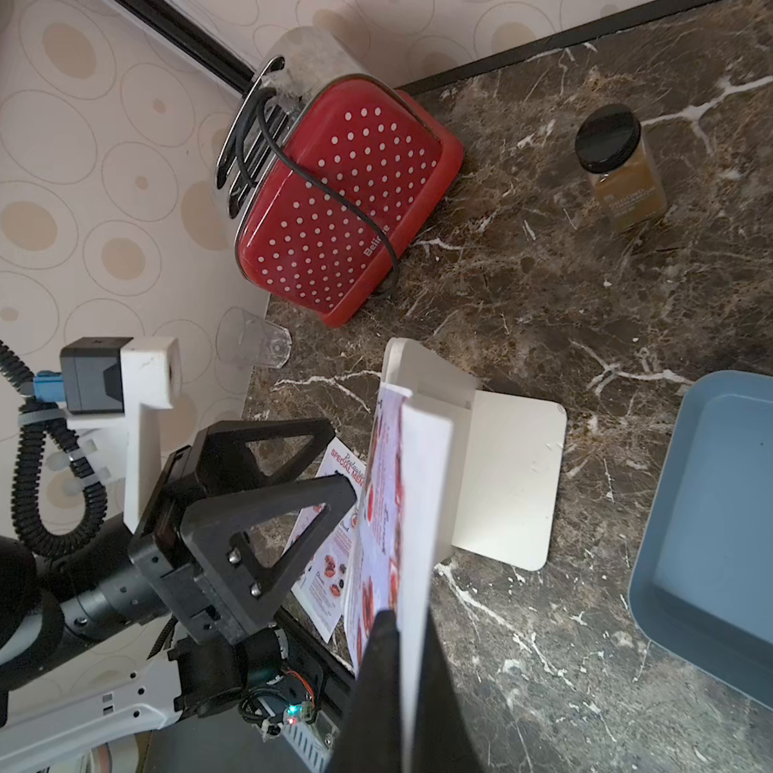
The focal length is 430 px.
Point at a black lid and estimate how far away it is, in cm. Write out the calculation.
Position in the image: (608, 138)
Edges: (586, 118), (627, 159)
Span in pixels = √((627 - 586)² + (159 - 118)²) = 58 px
Actual span ≈ 4.4 cm
Depth = focal length × actual span / span in pixels = 430 × 4.4 / 58 = 32.6 cm
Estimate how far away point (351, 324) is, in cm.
61.7
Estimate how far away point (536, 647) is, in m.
0.390
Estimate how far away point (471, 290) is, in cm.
49.5
